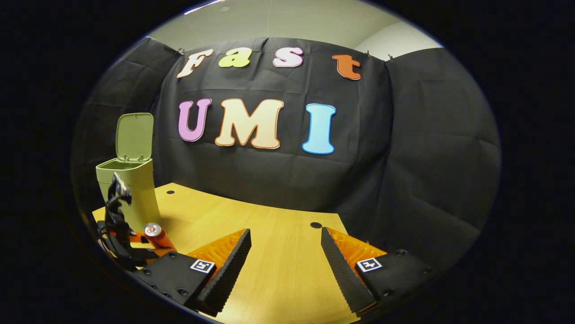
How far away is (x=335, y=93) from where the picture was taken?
65.1cm

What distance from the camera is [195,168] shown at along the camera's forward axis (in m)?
0.787

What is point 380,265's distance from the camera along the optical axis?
0.061 meters

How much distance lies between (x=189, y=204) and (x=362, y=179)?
36.14 inches

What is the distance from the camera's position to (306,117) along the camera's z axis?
683 mm

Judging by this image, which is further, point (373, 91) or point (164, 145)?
point (164, 145)

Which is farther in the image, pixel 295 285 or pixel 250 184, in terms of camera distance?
pixel 250 184

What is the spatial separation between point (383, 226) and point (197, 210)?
97.4 centimetres

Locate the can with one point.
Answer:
(154, 234)

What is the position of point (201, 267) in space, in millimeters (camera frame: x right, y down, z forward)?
(-51, 64, 62)

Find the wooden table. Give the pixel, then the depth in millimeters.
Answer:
[278, 251], 403 millimeters

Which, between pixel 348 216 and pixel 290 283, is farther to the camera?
pixel 348 216

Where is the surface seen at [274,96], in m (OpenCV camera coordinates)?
(-0.050, -0.476, 0.680)

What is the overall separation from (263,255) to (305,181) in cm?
46.4

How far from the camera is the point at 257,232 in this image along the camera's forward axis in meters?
0.499

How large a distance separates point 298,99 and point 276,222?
0.679m

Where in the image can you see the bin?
(133, 193)

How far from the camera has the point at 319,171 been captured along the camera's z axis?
2.360ft

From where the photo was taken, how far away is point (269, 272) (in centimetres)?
30.7

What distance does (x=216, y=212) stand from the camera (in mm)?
597
